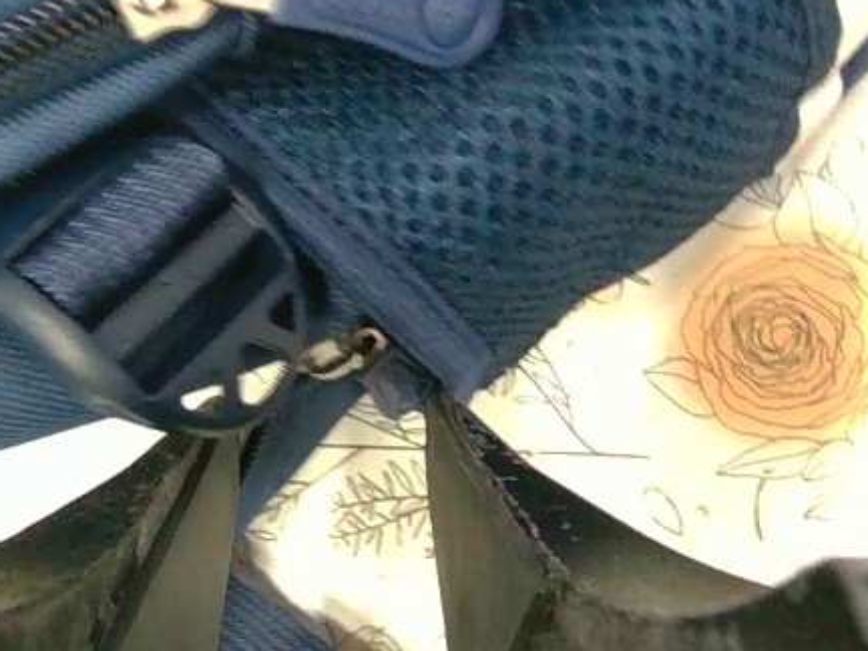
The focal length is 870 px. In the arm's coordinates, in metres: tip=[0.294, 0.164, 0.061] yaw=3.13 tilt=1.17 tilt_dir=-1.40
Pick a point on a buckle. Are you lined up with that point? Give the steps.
Buckle: pixel (179, 356)
Where the gripper would land if lowered straight down: (329, 418)
Error right in the picture ≈ 0.007 m (measured in the arm's xy plane; from this camera angle, the point appears left of the landing spot)
Error up in the picture ≈ -0.001 m
Picture right, in the arm's axes = (cos(yaw), sin(yaw)) = (cos(3.13), sin(3.13)) = (-1.000, 0.012)
Picture up, in the arm's axes = (-sin(yaw), cos(yaw)) = (-0.012, -1.000)
Move = error right × picture right + error up × picture up = 0.007 × (-1.000, 0.012) + (-0.001) × (-0.012, -1.000) = (-0.007, 0.001) m
Goal = tip + move = (0.294, 0.164) + (-0.007, 0.001) = (0.287, 0.165) m
Length of the move = √((-0.007)² + 0.001²) = 0.007 m
Lined up (within 0.02 m)? 0.007 < 0.02, so yes
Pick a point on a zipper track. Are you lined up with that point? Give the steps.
Zipper track: pixel (51, 39)
Where the gripper would land if lowered straight down: (329, 418)
Error right in the picture ≈ 0.004 m
Error up in the picture ≈ 0.027 m
Picture right, in the arm's axes = (cos(yaw), sin(yaw)) = (cos(3.13), sin(3.13)) = (-1.000, 0.012)
Picture up, in the arm's axes = (-sin(yaw), cos(yaw)) = (-0.012, -1.000)
Move = error right × picture right + error up × picture up = 0.004 × (-1.000, 0.012) + 0.027 × (-0.012, -1.000) = (-0.004, -0.027) m
Goal = tip + move = (0.294, 0.164) + (-0.004, -0.027) = (0.290, 0.137) m
Length of the move = √((-0.004)² + (-0.027)²) = 0.027 m
Lined up (within 0.02 m)? 0.027 ≥ 0.02, so no
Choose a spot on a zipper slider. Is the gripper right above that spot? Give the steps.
Zipper slider: pixel (410, 1)
Where the gripper would land if lowered straight down: (329, 418)
Error right in the picture ≈ 0.034 m
Error up in the picture ≈ 0.037 m
Picture right, in the arm's axes = (cos(yaw), sin(yaw)) = (cos(3.13), sin(3.13)) = (-1.000, 0.012)
Picture up, in the arm's axes = (-sin(yaw), cos(yaw)) = (-0.012, -1.000)
Move = error right × picture right + error up × picture up = 0.034 × (-1.000, 0.012) + 0.037 × (-0.012, -1.000) = (-0.034, -0.037) m
Goal = tip + move = (0.294, 0.164) + (-0.034, -0.037) = (0.260, 0.127) m
Length of the move = √((-0.034)² + (-0.037)²) = 0.050 m
Lined up (within 0.02 m)? 0.050 ≥ 0.02, so no
